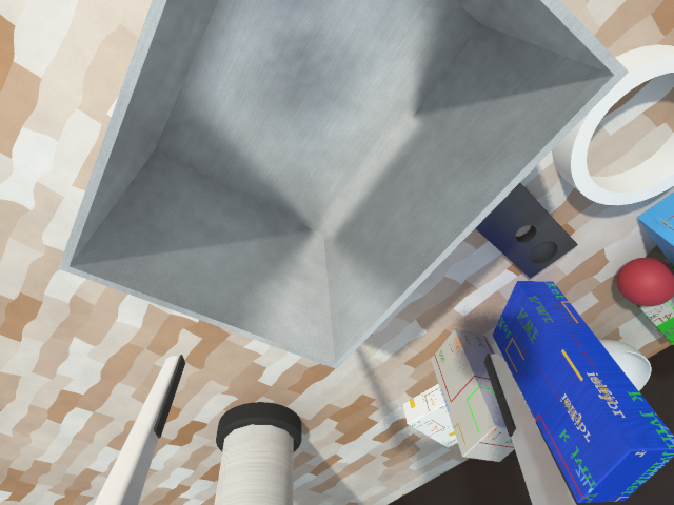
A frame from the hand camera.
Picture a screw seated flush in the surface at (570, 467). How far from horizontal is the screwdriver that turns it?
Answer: roughly 0°
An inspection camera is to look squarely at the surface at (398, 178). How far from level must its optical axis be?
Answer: roughly 0°
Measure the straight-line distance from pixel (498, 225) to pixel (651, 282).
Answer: roughly 0.131 m
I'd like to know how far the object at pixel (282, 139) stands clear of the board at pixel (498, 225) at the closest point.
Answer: roughly 0.082 m
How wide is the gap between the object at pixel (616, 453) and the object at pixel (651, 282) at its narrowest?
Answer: roughly 0.046 m
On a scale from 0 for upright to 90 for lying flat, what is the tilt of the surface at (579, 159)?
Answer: roughly 90°
